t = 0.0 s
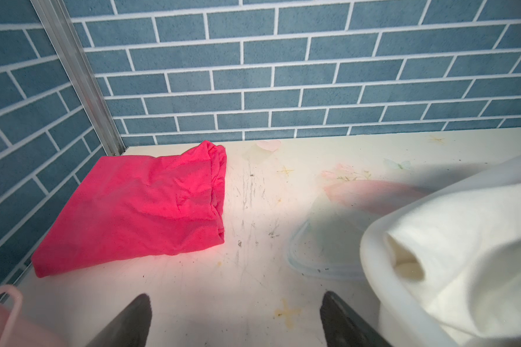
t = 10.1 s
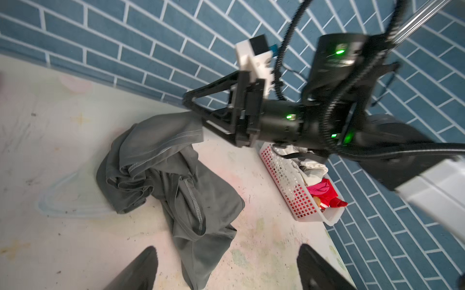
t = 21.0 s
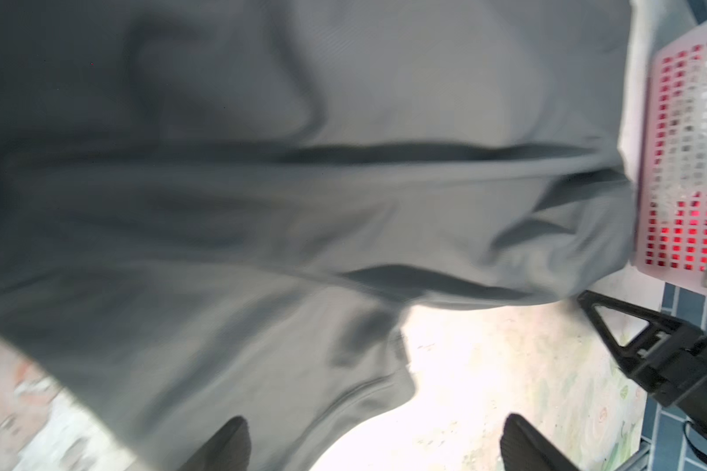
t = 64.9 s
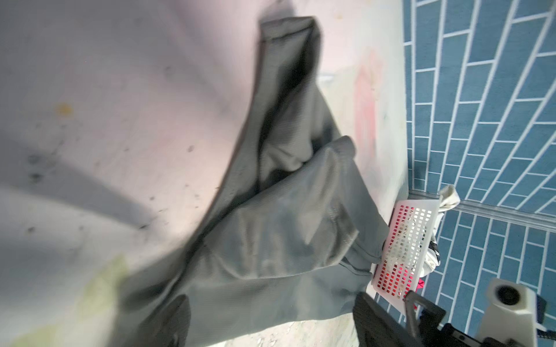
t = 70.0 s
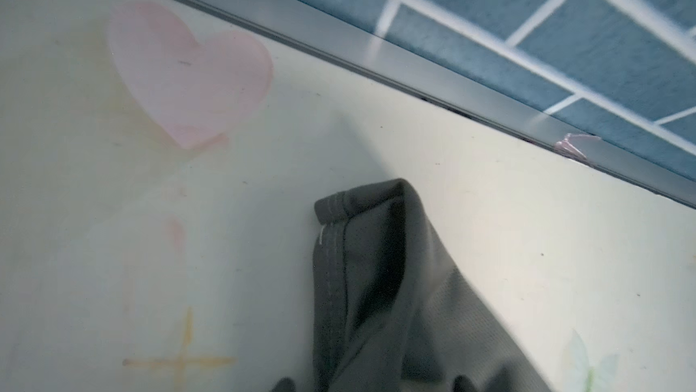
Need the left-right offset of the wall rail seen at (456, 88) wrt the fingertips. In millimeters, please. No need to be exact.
That's 52 millimeters to the right.
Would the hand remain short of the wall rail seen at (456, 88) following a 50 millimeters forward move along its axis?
yes
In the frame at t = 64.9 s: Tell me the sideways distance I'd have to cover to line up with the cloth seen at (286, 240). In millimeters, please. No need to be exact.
About 15 millimeters to the right, I think.
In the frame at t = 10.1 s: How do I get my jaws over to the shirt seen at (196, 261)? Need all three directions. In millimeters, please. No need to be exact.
You'd move 54 millimeters to the left, 212 millimeters down and 131 millimeters forward.
